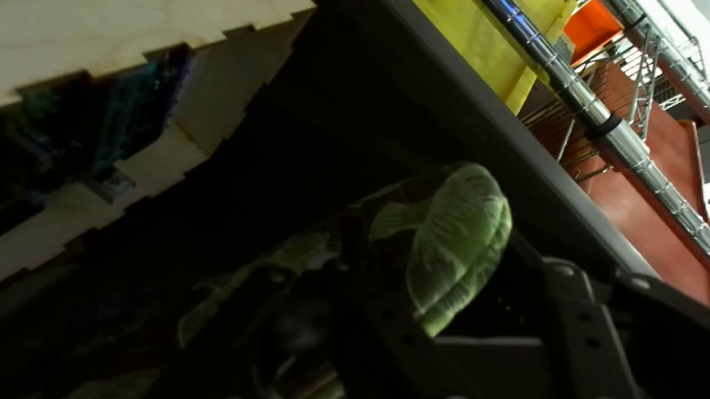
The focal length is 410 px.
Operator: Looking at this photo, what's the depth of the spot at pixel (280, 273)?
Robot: Roughly 116 millimetres.
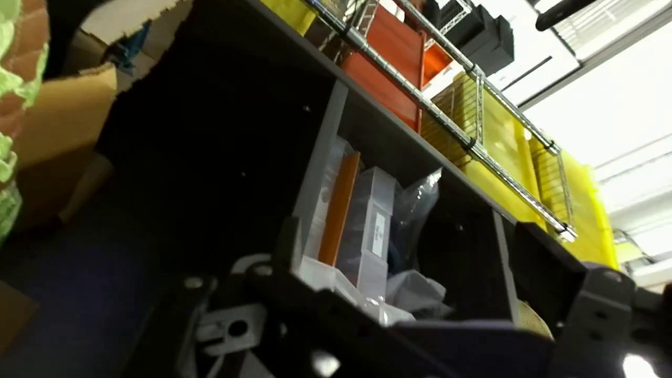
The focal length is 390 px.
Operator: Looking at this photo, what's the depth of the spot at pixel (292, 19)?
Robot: Roughly 724 millimetres.
